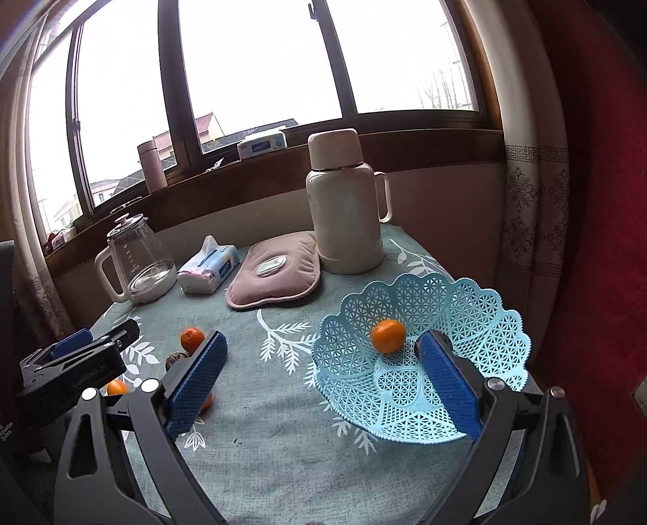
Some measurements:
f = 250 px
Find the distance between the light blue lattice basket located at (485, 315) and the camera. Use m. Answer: 0.23 m.
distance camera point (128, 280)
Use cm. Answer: 47 cm.
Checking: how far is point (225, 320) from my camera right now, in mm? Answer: 377 mm.
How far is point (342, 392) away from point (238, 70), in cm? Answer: 88 cm.
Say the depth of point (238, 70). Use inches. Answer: 23 in.
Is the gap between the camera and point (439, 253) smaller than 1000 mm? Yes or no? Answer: Yes.
